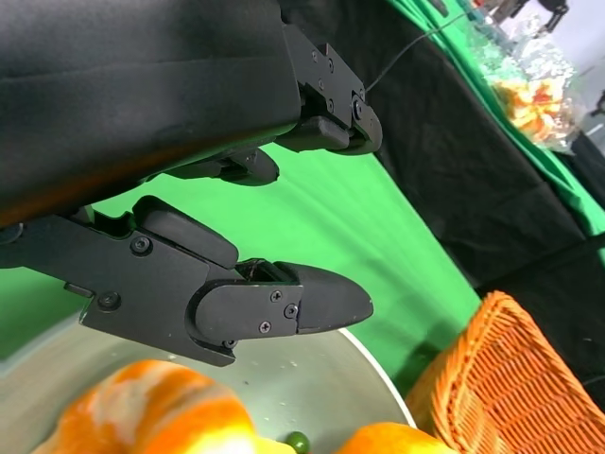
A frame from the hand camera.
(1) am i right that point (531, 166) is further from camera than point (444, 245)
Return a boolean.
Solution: False
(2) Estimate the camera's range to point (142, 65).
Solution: Close to 66mm.
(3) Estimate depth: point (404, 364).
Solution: 339mm or so.
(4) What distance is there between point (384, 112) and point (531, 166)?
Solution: Straight line: 299mm.
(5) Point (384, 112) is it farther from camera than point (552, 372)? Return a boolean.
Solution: True
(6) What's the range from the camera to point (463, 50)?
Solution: 700mm.
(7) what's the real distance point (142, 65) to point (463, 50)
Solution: Looks like 776mm.
